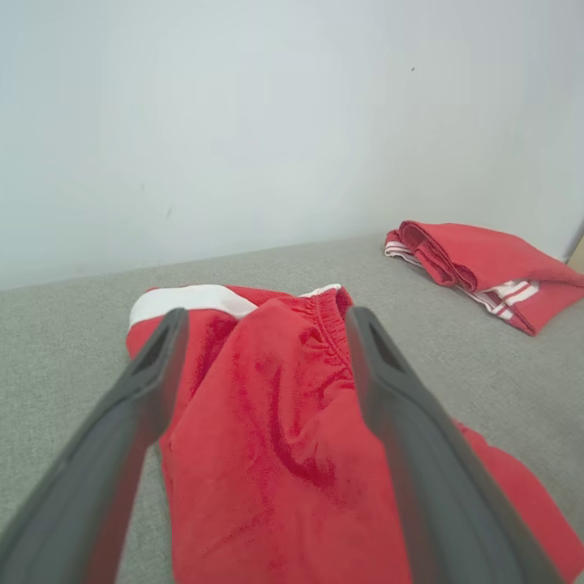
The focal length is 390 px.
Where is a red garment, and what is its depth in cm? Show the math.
Position in the image: (474, 258)
Endpoints: (408, 221), (563, 308)
Span in pixels = √((563 - 408)² + (308 - 221)²) = 178 px
Actual span ≈ 19.0 cm
Depth = focal length · actual span / span in pixels = 390 · 19.0 / 178 = 41.6 cm
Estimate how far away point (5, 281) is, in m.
0.464
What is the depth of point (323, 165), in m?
0.597
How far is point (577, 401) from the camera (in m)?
0.312
